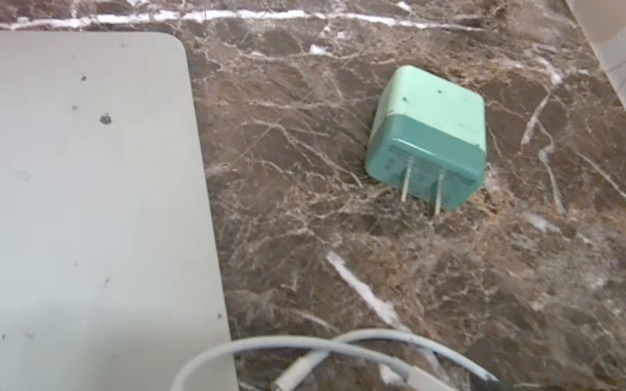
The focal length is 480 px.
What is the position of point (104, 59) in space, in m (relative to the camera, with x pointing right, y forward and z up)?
(-0.084, 0.176, 0.051)

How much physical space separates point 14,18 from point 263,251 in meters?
0.146

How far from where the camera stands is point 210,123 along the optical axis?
0.196m

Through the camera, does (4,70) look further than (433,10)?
No

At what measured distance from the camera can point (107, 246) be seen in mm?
145

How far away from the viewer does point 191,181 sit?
16.6 cm

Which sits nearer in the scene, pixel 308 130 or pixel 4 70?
pixel 4 70

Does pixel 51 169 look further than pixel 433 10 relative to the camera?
No

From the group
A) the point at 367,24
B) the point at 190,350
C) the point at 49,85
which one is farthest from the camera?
the point at 367,24

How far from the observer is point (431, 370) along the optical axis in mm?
178

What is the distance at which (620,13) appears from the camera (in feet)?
1.246

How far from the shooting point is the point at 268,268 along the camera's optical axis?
175mm

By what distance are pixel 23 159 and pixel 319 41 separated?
5.92 inches

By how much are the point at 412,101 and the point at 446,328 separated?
81 millimetres

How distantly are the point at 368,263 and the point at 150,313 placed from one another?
84mm

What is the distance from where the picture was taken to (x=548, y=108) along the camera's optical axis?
0.269 meters

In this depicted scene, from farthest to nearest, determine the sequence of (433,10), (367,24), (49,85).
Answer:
(433,10), (367,24), (49,85)

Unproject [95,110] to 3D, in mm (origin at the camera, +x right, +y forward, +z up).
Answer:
(-81, 165, 30)

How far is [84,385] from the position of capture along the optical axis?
127 mm

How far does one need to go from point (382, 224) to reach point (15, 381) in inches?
5.37

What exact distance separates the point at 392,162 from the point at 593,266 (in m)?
0.096

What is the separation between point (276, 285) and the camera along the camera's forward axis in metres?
0.174

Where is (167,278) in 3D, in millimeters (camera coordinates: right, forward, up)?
(-46, 148, -24)
